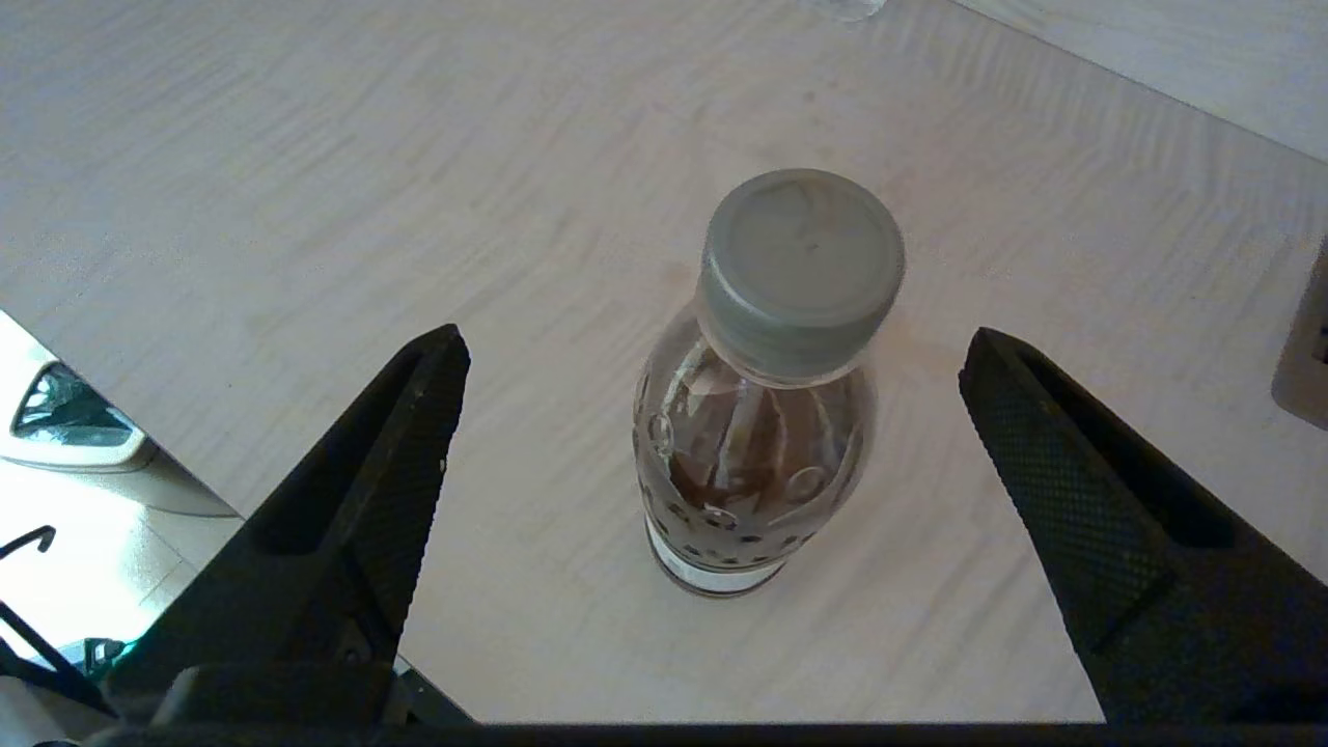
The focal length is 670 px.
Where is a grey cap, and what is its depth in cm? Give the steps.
Pixel: (800, 281)
Opposite edges: (755, 371), (838, 176)
Size in pixels = sqrt((838 - 755)^2 + (371 - 176)^2) = 212 px
True size: about 3.4 cm
Distance from the camera = focal length * true size / size in pixels = 670 * 3.4 / 212 = 10.7 cm
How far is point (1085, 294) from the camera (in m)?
0.357
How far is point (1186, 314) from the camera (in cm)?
35.3
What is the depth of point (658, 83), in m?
0.419
